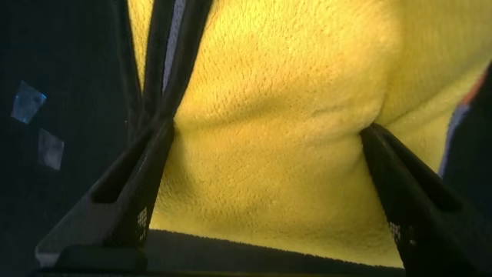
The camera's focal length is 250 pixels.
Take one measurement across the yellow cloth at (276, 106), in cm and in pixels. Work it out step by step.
Real span: about 12.2 cm
Opposite edges: (186, 91), (445, 134)
Apparent span = sqrt((445 - 186)^2 + (134 - 91)^2) = 263 px
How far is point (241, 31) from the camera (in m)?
0.108
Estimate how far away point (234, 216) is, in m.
0.125
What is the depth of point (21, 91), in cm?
17.5
